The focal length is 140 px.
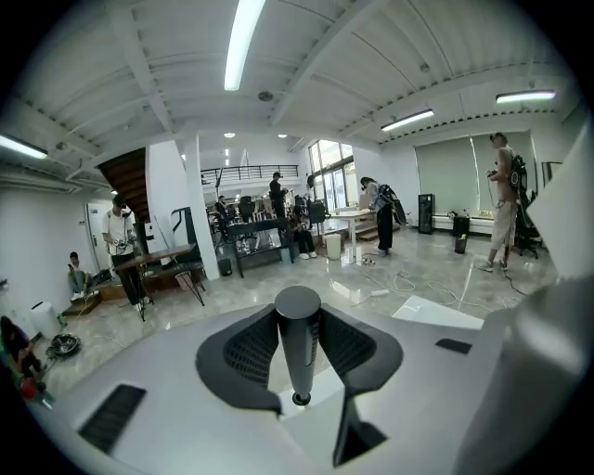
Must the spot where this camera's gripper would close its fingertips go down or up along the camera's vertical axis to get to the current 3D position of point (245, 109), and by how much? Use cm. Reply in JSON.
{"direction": "up", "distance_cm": 236.8}

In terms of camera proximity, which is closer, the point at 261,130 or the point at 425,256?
the point at 425,256

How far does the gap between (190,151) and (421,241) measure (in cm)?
511.4

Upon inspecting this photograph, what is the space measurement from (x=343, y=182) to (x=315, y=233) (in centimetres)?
309.0

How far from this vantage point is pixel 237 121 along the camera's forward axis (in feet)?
6.98

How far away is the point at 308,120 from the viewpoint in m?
2.59

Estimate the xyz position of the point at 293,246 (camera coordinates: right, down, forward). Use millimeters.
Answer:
(-57, 213, 2977)

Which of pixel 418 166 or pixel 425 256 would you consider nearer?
pixel 425 256

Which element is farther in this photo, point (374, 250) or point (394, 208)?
point (374, 250)

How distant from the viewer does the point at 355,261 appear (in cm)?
236.9

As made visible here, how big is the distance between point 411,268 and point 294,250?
2208mm

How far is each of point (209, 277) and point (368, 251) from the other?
3.10 m

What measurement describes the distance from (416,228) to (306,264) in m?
3.98

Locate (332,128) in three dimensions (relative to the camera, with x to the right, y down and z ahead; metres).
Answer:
(0.926, -2.758, 2.998)

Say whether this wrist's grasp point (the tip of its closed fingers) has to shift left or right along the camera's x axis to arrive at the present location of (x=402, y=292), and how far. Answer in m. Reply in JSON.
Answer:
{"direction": "right", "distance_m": 1.186}

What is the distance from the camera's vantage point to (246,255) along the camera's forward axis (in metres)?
2.35

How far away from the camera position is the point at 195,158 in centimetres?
194.2

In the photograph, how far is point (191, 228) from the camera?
2314 mm

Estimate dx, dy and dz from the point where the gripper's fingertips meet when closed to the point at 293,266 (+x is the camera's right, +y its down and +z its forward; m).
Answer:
(-0.056, 0.503, 2.413)

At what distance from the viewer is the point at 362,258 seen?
2.42 metres

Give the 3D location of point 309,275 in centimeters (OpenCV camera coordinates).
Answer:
(20.5, 60.6, 213.5)

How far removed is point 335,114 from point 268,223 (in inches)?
108.06

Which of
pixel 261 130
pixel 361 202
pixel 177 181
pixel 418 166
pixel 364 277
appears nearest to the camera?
pixel 364 277

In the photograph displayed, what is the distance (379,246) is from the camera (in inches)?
99.74

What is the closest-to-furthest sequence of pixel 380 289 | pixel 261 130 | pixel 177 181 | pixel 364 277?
pixel 380 289
pixel 364 277
pixel 261 130
pixel 177 181

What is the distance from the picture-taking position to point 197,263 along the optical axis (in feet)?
7.55

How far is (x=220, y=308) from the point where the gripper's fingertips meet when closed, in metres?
1.85
